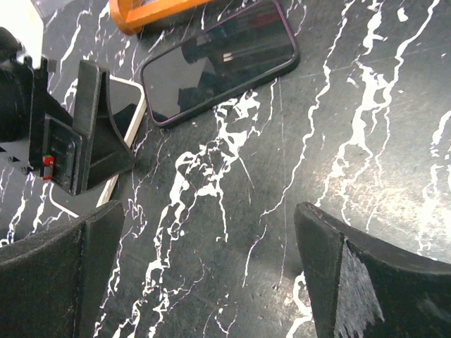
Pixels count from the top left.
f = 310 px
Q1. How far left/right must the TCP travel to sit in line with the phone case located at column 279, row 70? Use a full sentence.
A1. In the left-right direction, the phone case located at column 279, row 70 is displaced from the claw by 0.057m right.

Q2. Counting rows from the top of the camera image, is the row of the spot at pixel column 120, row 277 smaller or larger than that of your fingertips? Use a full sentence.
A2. The row number is larger for the spot at pixel column 120, row 277.

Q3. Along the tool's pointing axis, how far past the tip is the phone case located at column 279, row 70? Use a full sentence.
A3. In the gripper's forward direction, the gap from the tips to the phone case located at column 279, row 70 measures 0.146m.

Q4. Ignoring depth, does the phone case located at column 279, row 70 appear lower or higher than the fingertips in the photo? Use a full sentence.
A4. In the photo, the phone case located at column 279, row 70 appears higher than the fingertips.

